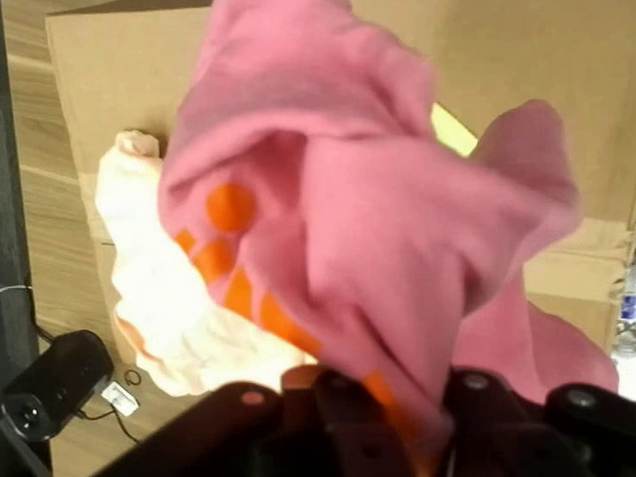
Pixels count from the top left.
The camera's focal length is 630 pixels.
The z-distance from the camera to the pink t-shirt located at (386, 198) is 0.13 metres.
The camera is separated from the surface at (349, 376) by 0.13 metres.
The Euclidean distance from the surface at (85, 430) to the pink t-shirt located at (386, 198) measures 1.23 metres.
The brown box located at (557, 51) lies at roughly 0.43 metres from the camera.
Comparing the surface at (23, 360) and the surface at (143, 210), the smaller distance from the camera belongs to the surface at (143, 210).
Of the surface at (494, 284) and the surface at (85, 430), the one nearer the lens is the surface at (494, 284).
